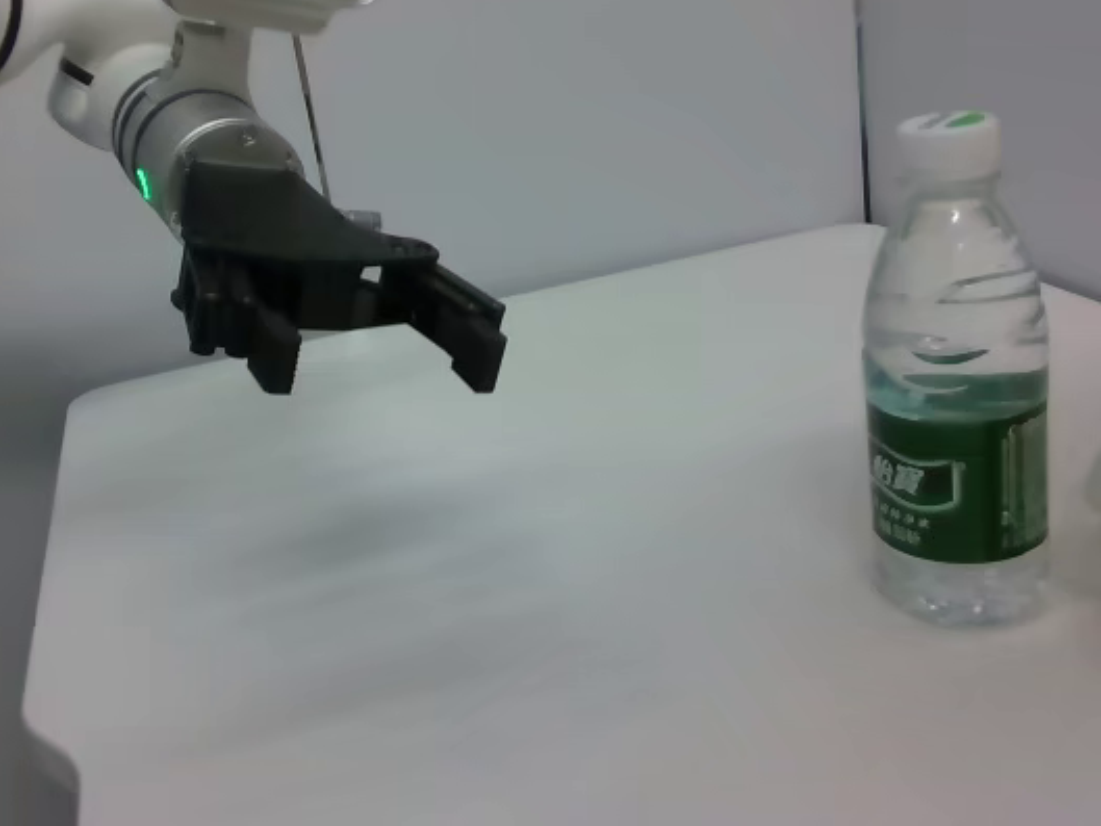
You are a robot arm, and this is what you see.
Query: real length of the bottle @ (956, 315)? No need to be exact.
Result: 180 mm
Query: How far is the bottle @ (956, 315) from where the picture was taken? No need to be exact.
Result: 418 mm
